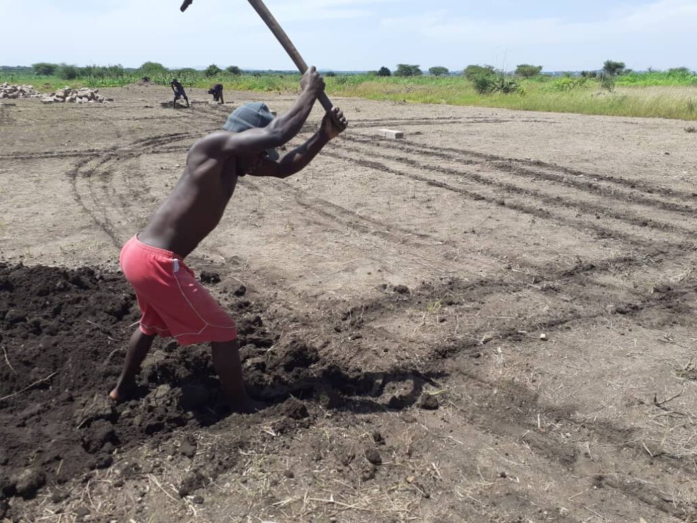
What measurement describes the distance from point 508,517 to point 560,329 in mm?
2093

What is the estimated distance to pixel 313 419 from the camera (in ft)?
10.5

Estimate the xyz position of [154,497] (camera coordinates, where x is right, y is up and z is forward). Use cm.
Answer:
(-91, -111, 263)

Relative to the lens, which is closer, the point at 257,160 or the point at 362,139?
the point at 257,160

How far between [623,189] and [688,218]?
1453 millimetres

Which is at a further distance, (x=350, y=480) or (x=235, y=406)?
(x=235, y=406)

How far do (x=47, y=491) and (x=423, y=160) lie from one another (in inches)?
353

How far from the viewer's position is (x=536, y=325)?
4355mm

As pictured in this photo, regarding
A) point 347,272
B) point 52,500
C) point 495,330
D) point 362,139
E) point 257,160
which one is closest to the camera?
point 52,500

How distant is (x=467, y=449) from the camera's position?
301 centimetres

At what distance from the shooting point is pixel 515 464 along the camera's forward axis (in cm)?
290

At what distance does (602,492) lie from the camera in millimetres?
2721

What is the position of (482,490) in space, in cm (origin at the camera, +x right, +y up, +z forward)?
(65, -111, 271)

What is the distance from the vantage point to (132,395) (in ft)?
11.0

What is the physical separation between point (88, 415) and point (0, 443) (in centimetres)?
43

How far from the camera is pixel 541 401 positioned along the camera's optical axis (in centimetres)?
344

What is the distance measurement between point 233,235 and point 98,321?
8.08ft

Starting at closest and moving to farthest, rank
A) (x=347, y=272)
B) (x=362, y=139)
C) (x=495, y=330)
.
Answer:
1. (x=495, y=330)
2. (x=347, y=272)
3. (x=362, y=139)

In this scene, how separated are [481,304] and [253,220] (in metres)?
3.41

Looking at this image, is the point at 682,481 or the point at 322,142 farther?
the point at 322,142

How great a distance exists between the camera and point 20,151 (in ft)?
39.2

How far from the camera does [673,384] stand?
11.8ft

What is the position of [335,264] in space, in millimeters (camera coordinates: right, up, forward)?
(-131, -30, 5500)
